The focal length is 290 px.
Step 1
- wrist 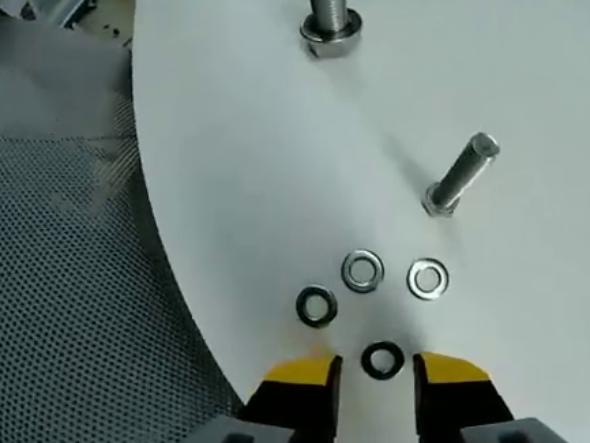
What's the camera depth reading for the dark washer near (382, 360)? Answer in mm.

roughly 115 millimeters

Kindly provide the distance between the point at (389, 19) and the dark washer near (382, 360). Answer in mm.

roughly 204 millimeters

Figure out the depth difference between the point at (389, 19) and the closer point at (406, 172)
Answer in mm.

roughly 23 millimeters

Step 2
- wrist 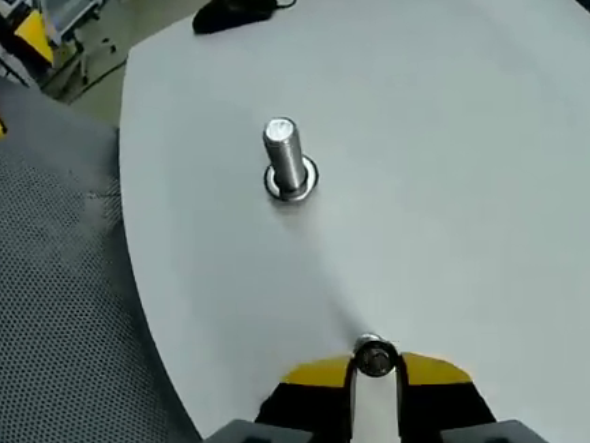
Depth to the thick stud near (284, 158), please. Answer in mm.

roughly 158 millimeters

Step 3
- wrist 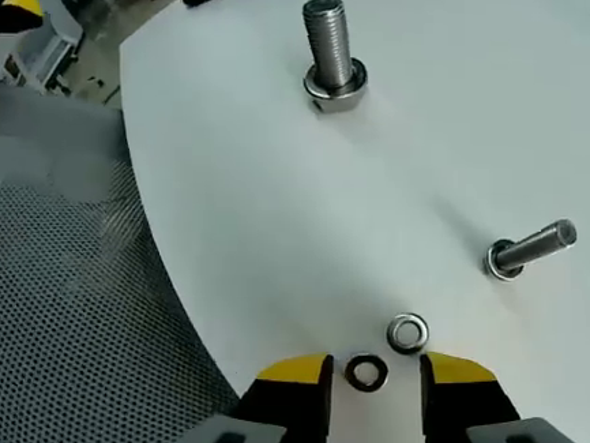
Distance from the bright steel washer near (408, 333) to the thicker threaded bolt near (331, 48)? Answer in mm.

roughly 139 millimeters

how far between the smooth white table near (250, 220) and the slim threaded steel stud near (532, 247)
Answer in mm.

roughly 132 millimeters

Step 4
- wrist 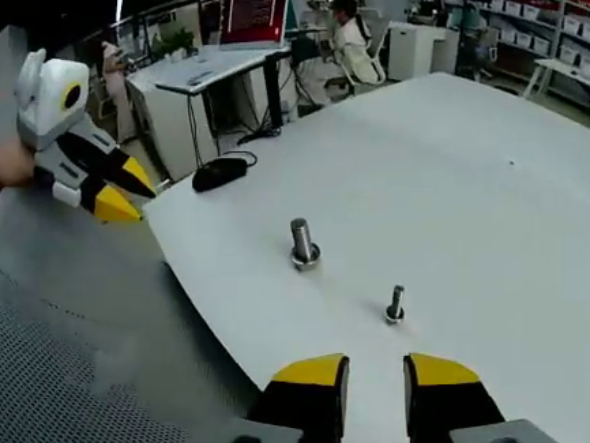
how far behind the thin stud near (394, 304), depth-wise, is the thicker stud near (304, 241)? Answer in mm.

roughly 71 millimeters

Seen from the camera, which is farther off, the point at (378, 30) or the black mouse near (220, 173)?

the point at (378, 30)

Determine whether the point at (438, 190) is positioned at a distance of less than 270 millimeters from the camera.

no

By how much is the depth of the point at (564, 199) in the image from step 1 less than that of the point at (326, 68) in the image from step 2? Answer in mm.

146 millimeters

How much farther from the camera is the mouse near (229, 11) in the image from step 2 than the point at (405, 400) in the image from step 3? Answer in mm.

179 millimeters

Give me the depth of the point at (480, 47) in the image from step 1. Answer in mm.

roughly 132 millimeters

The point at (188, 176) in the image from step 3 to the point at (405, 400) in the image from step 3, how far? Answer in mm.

roughly 175 millimeters

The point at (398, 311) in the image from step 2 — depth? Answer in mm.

roughly 167 millimeters

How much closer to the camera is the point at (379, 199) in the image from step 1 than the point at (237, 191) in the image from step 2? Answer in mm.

83 millimeters

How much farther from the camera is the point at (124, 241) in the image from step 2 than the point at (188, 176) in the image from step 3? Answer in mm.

48 millimeters

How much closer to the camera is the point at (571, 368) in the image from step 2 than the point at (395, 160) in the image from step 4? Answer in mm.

379 millimeters

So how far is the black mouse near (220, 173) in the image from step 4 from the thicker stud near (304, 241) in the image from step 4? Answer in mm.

roughly 272 millimeters

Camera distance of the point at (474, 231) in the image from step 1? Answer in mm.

roughly 115 millimeters

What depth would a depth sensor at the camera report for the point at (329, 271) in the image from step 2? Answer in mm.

roughly 182 millimeters

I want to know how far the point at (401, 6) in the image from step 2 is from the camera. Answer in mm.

roughly 289 millimeters

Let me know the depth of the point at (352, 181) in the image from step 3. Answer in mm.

roughly 144 millimeters

